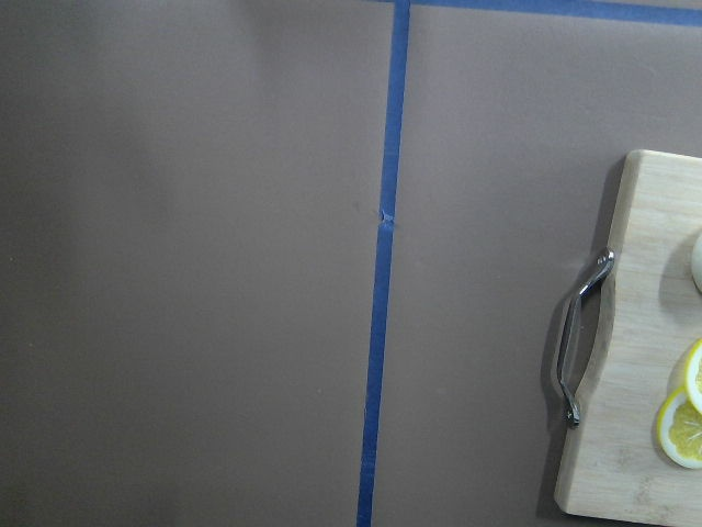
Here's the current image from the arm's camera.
What is the distance between the camera and point (210, 130)?
=> 0.319 metres
Are the camera and point (410, 374) less than 0.5 metres apart? Reply YES or NO.
=> YES
From the camera, how far is point (11, 423)?
=> 0.343 metres
How far does the camera sit from point (9, 46)?
=> 0.311 metres
How much distance separates the camera from point (656, 219)?
=> 0.313 metres
Tell me the distance from the camera to point (578, 290).
=> 0.329 metres
Where along the depth axis is point (285, 186), counting from the camera?
=> 0.323 metres
Can you measure point (285, 186) to point (210, 130)?
=> 0.058 metres
